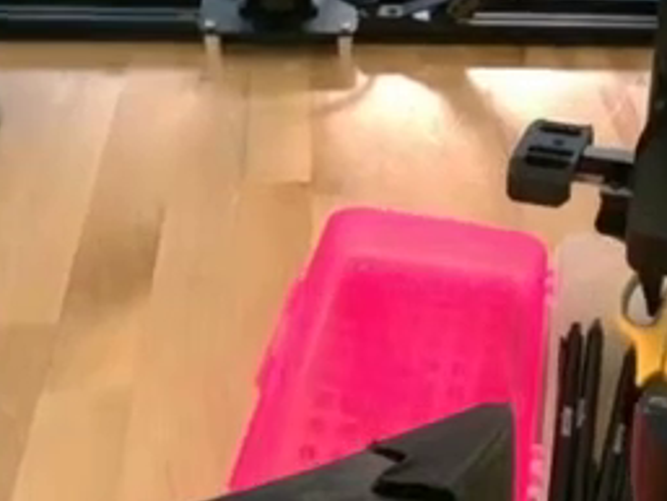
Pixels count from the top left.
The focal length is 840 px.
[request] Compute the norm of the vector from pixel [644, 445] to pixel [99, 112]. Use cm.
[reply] 60.7 cm
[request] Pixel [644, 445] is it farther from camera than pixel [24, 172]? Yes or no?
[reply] no
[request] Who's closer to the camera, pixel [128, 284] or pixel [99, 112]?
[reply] pixel [128, 284]
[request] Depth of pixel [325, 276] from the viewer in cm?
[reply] 50.7 cm
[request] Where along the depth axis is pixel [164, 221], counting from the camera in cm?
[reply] 55.9 cm
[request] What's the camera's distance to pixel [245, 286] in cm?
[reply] 51.4 cm
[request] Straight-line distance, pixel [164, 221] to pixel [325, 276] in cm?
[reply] 11.8 cm
